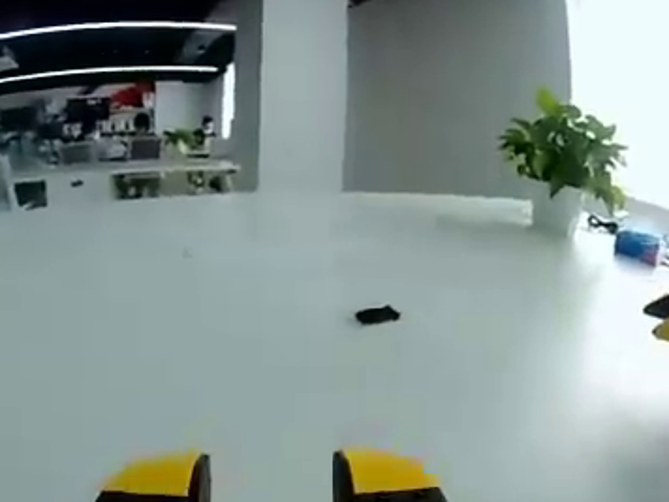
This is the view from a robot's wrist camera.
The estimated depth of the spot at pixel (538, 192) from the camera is 36.0 inches.
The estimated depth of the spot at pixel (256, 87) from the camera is 99.1 inches.
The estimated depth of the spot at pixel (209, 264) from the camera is 19.0 inches.
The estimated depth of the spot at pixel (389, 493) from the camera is 3.3 inches.
